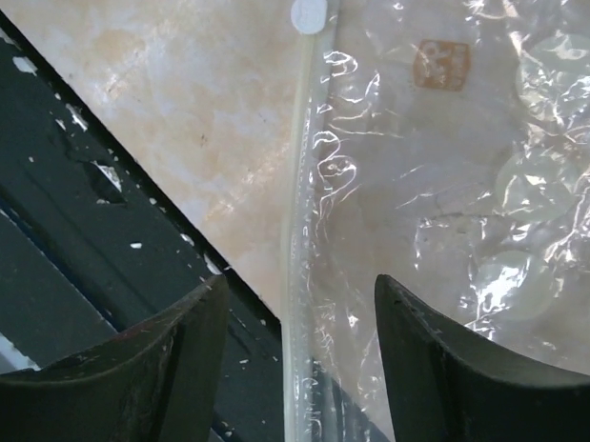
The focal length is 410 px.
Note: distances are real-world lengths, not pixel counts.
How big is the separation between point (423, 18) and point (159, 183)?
135mm

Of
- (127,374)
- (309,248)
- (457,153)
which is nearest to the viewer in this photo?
(127,374)

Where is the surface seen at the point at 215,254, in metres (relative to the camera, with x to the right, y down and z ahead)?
(-0.038, 0.016, 0.200)

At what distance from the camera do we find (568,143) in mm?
162

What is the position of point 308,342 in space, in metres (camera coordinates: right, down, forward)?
(0.007, 0.059, 0.200)

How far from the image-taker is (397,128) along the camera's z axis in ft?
0.565

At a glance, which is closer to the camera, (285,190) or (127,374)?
(127,374)

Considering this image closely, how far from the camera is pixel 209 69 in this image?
0.591 feet

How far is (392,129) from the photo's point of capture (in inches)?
6.79

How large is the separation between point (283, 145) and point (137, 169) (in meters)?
0.070

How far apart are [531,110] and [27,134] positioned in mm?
225

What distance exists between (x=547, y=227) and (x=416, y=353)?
0.115 meters

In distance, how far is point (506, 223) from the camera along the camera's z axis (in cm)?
17.3

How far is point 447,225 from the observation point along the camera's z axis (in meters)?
0.177

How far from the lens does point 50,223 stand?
8.09 inches

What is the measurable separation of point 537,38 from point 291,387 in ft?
0.616

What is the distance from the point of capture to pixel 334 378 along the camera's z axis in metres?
0.202

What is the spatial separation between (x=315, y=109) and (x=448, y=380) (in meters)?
0.131

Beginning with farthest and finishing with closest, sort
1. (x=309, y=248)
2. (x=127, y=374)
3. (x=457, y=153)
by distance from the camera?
(x=309, y=248) > (x=457, y=153) > (x=127, y=374)

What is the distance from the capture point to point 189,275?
7.93 inches

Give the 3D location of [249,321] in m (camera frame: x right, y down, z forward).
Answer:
(-0.022, 0.049, 0.203)

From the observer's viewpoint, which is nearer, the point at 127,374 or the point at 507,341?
the point at 127,374
